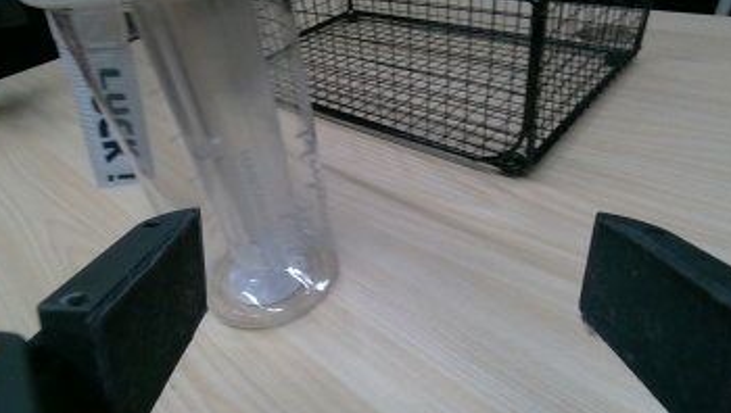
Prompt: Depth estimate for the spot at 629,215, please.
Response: About 24.5 cm.

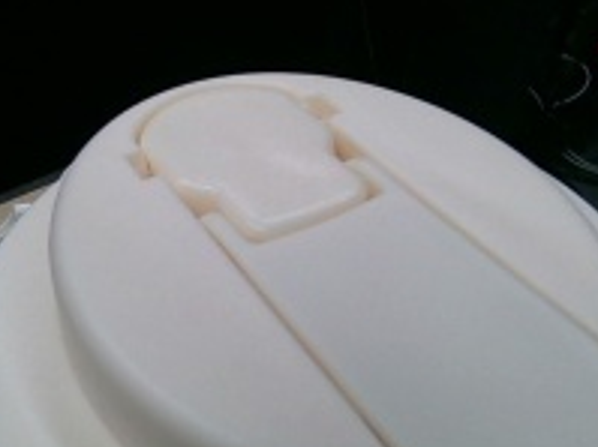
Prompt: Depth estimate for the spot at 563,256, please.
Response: About 7.6 cm.

